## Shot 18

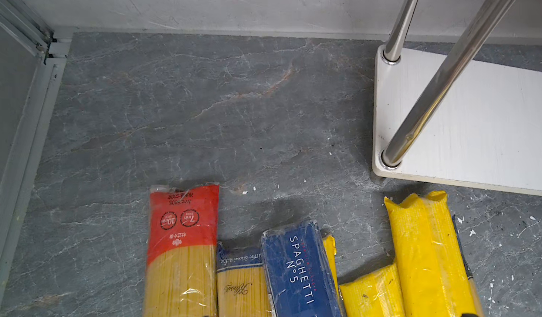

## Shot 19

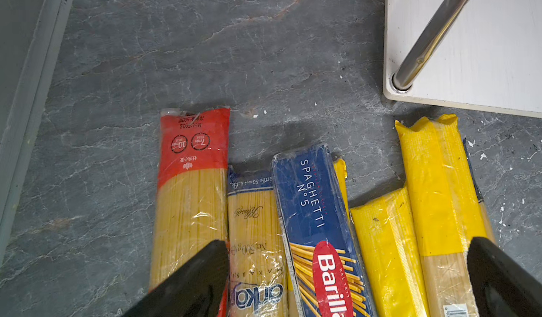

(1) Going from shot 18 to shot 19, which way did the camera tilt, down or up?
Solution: down
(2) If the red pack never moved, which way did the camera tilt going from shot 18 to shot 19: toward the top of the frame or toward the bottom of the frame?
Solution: toward the bottom of the frame
